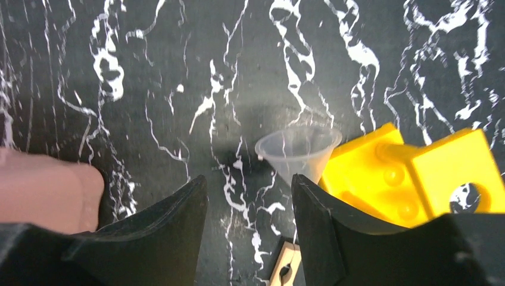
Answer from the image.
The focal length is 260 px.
If the robot picked up the yellow holed rack at (395, 179), it would carry it to the wooden clip by moving it to the left in the frame.
The wooden clip is the target; the vertical direction the yellow holed rack at (395, 179) needs to travel in the image is down.
